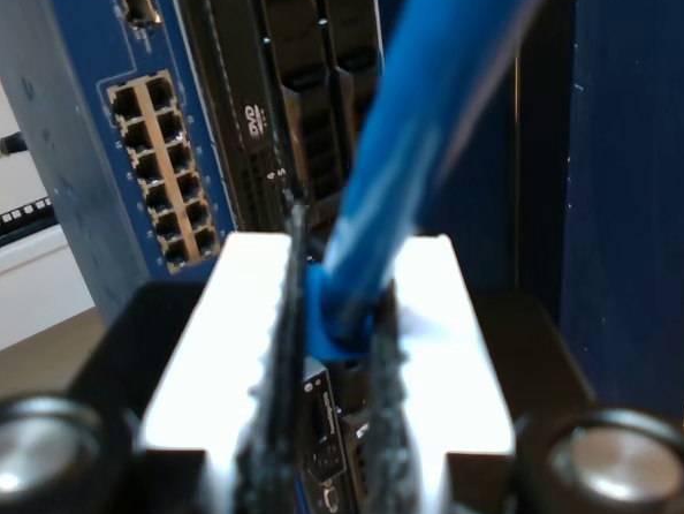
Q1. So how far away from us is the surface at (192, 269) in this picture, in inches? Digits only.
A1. 13.1

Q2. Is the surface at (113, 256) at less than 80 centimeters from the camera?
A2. yes

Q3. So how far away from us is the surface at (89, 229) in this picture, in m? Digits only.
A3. 0.401

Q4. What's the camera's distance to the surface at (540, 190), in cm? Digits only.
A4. 46.6

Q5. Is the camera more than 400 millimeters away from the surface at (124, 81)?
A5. no

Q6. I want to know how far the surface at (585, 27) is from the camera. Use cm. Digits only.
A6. 40.5

